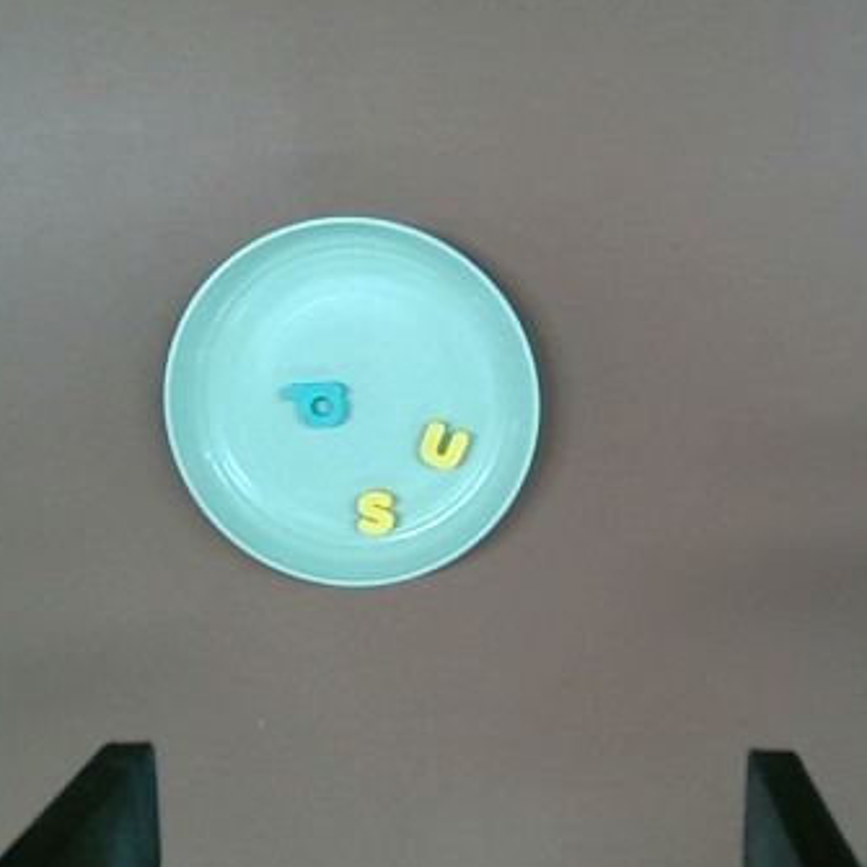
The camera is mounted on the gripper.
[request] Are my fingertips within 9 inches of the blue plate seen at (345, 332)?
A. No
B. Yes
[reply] A.
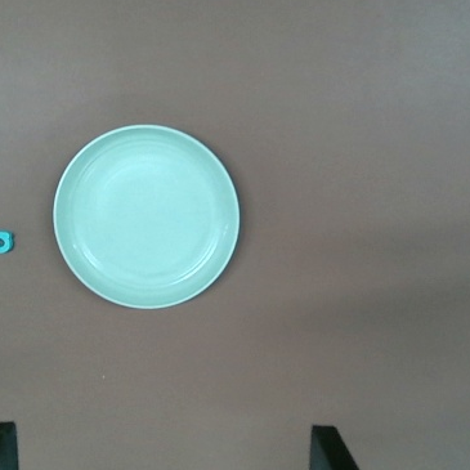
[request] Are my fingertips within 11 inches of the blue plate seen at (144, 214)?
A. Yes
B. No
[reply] B.
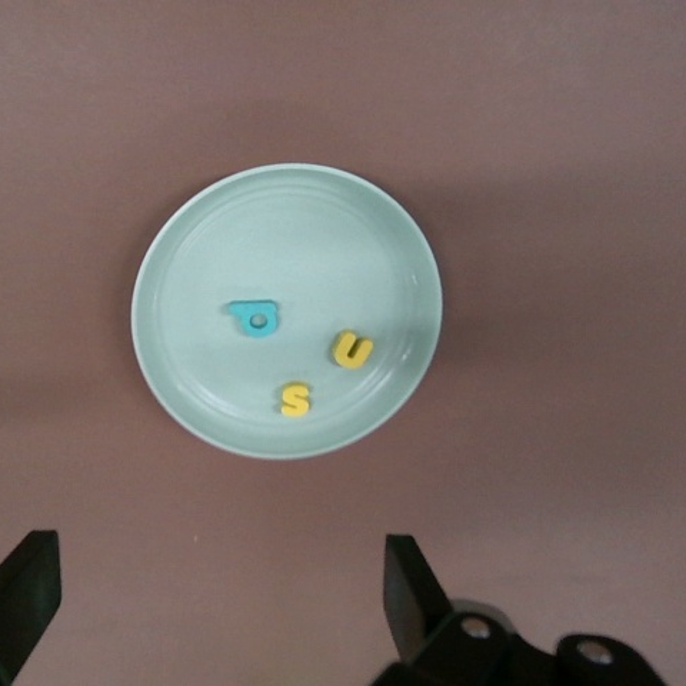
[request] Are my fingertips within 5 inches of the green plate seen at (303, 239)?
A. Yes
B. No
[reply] B.
